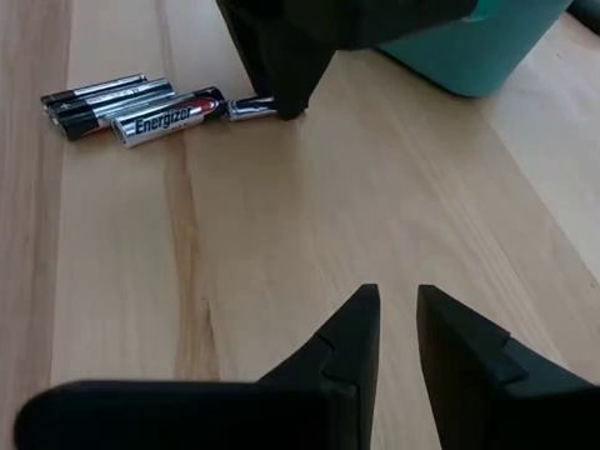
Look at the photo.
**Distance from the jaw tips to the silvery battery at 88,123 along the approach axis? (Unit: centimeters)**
7.9 cm.

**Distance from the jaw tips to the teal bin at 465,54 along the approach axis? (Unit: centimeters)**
16.9 cm.

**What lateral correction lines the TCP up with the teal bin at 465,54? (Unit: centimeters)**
Right 5.2 cm.

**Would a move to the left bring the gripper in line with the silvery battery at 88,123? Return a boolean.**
True

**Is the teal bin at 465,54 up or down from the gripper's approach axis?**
Up.

